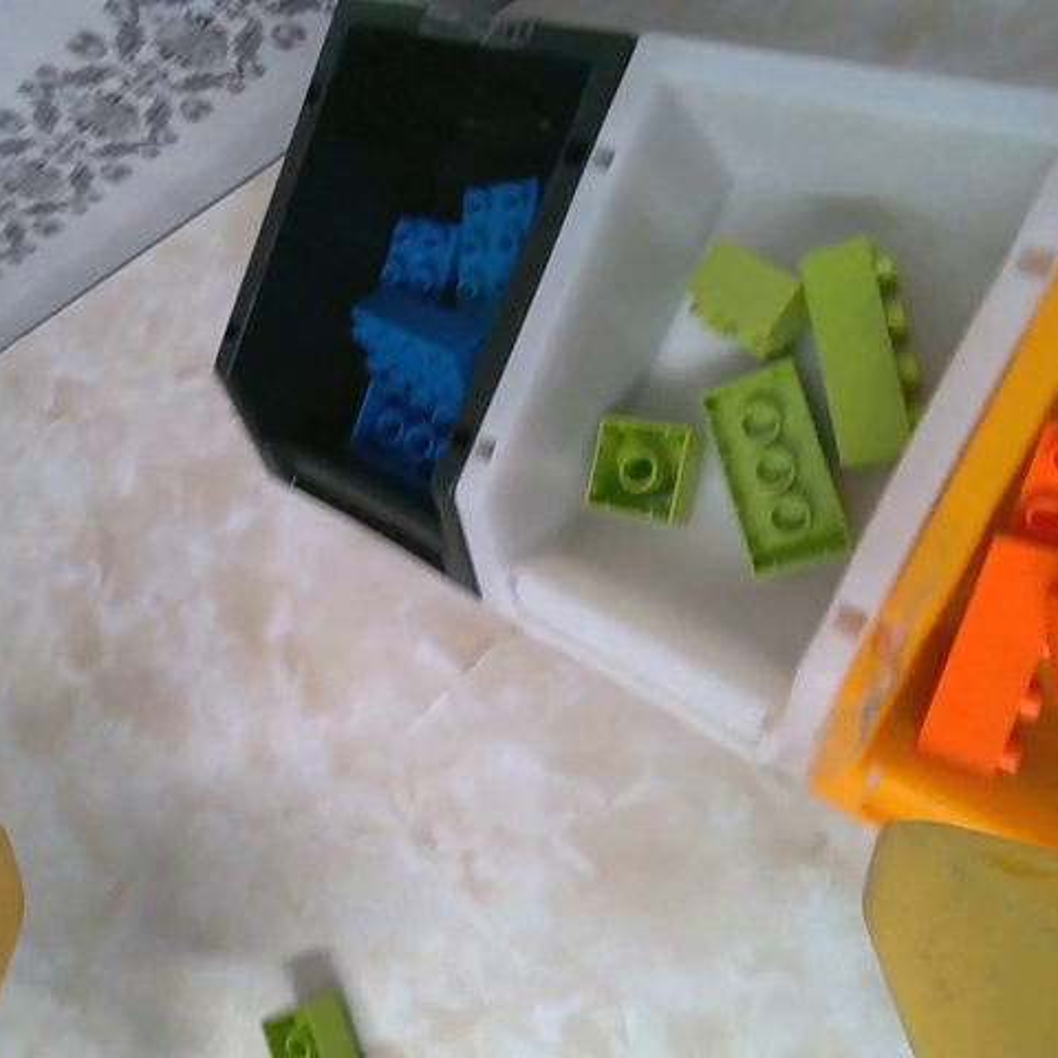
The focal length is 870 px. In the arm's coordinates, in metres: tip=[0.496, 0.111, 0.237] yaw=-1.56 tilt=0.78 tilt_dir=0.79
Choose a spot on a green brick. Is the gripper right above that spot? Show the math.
Green brick: at (759, 413)
Spot straight below the gripper: (788, 711)
Offset right in the image ≈ -0.018 m
Offset up in the image ≈ 0.089 m
Image right, in the arm's axes = (cos(yaw), sin(yaw)) = (cos(-1.56), sin(-1.56)) = (0.011, -1.000)
Image up, in the arm's axes = (-sin(yaw), cos(yaw)) = (1.000, 0.011)
Move = offset right · image right + offset up · image up = -0.018 · (0.011, -1.000) + 0.089 · (1.000, 0.011) = (0.089, 0.019) m
Goal = tip + move = (0.496, 0.111) + (0.089, 0.019) = (0.585, 0.130) m
Distance to move = √(0.089² + 0.019²) = 0.091 m
Lined up (within 0.02 m)? 0.091 ≥ 0.02, so no
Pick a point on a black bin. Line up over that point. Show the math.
Black bin: at (426, 109)
Spot straight below the gripper: (788, 711)
Offset right in the image ≈ -0.134 m
Offset up in the image ≈ 0.220 m
Image right, in the arm's axes = (cos(yaw), sin(yaw)) = (cos(-1.56), sin(-1.56)) = (0.011, -1.000)
Image up, in the arm's axes = (-sin(yaw), cos(yaw)) = (1.000, 0.011)
Move = offset right · image right + offset up · image up = -0.134 · (0.011, -1.000) + 0.220 · (1.000, 0.011) = (0.219, 0.136) m
Goal = tip + move = (0.496, 0.111) + (0.219, 0.136) = (0.715, 0.247) m
Distance to move = √(0.219² + 0.136²) = 0.258 m
Lined up before the move (within 0.02 m)? 0.258 ≥ 0.02, so no
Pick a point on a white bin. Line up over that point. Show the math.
White bin: at (787, 155)
Spot straight below the gripper: (788, 711)
Offset right in the image ≈ -0.001 m
Offset up in the image ≈ 0.161 m
Image right, in the arm's axes = (cos(yaw), sin(yaw)) = (cos(-1.56), sin(-1.56)) = (0.011, -1.000)
Image up, in the arm's axes = (-sin(yaw), cos(yaw)) = (1.000, 0.011)
Move = offset right · image right + offset up · image up = -0.001 · (0.011, -1.000) + 0.161 · (1.000, 0.011) = (0.161, 0.003) m
Goal = tip + move = (0.496, 0.111) + (0.161, 0.003) = (0.657, 0.114) m
Distance to move = √(0.161² + 0.003²) = 0.161 m
Lined up before the move (within 0.02 m)? 0.161 ≥ 0.02, so no
